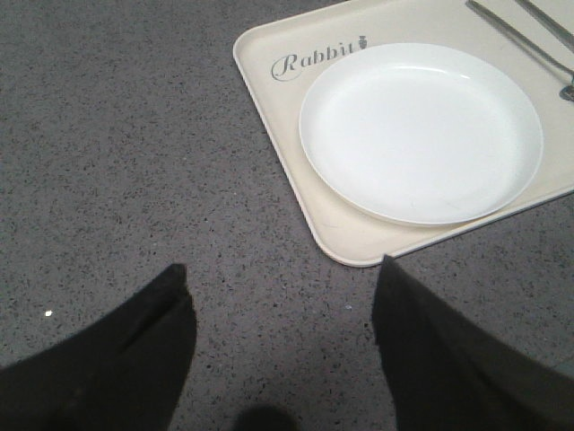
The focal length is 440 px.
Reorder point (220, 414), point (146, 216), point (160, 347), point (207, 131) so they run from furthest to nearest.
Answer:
point (207, 131)
point (146, 216)
point (220, 414)
point (160, 347)

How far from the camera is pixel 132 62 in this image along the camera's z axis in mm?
432

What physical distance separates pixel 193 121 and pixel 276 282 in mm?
168

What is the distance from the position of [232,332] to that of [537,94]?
0.32 m

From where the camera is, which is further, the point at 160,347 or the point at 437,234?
the point at 437,234

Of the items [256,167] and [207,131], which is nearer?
[256,167]

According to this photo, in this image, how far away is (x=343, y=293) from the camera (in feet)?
0.96

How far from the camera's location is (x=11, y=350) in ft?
0.94

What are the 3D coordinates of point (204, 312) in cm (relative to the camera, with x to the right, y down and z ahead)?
(-5.5, 7.8, 29.2)

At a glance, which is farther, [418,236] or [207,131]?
[207,131]

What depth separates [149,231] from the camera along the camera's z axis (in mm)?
328

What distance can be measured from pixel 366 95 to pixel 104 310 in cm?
26.8

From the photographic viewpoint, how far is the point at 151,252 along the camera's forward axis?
318mm

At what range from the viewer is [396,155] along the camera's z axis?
0.35 m

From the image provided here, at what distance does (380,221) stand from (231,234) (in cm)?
10.9

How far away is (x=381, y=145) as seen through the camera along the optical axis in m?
0.36

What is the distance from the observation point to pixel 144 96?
405 mm

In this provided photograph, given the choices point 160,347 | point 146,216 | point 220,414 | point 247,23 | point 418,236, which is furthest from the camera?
point 247,23

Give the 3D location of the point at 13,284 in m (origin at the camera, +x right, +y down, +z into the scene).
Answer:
(-0.192, 0.062, 0.312)

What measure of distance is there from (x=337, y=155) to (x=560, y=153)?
0.17 meters

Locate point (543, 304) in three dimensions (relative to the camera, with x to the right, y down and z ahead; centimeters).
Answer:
(16.3, 7.0, 28.3)

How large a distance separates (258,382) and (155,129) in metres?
0.23

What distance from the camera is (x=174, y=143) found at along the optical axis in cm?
37.3
